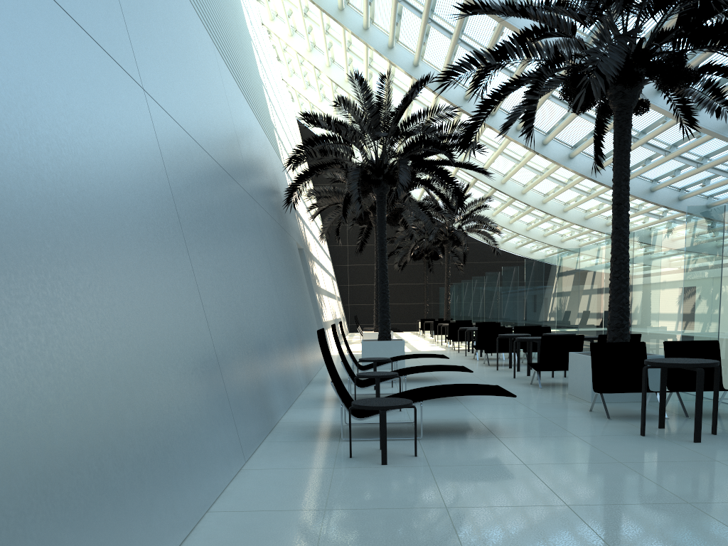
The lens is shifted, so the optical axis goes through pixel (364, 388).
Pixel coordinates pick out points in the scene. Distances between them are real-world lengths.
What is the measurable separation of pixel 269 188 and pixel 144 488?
10.9 meters

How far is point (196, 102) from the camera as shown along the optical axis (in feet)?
24.1

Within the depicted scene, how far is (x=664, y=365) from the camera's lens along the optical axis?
6106mm

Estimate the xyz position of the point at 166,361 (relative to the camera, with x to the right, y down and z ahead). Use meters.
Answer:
(-1.31, -0.18, 4.13)

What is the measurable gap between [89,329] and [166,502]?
1.07m

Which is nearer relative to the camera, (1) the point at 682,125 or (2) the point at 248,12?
(1) the point at 682,125

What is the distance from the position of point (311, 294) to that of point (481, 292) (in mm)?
9408

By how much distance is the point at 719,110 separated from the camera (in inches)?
393

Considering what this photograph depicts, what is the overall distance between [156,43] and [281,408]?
13.9 ft

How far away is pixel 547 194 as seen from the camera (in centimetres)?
2596

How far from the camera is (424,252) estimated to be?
1393 inches

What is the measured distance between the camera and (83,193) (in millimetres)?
3437

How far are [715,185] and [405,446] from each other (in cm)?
1663

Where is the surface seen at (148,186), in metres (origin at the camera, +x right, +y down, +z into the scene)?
(-1.62, -1.52, 4.67)

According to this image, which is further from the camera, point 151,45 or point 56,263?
point 151,45

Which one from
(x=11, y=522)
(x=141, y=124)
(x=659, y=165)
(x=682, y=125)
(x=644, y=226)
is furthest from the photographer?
(x=644, y=226)

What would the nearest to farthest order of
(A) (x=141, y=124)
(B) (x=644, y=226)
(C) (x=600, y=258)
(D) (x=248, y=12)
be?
(A) (x=141, y=124) < (C) (x=600, y=258) < (D) (x=248, y=12) < (B) (x=644, y=226)

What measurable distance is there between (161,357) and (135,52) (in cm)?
292

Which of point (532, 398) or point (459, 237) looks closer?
point (532, 398)

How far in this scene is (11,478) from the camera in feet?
7.25

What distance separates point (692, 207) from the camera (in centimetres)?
830

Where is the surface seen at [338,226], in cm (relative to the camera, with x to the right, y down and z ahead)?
(-86, -554, 2122)

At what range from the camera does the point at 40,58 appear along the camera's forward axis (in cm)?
330
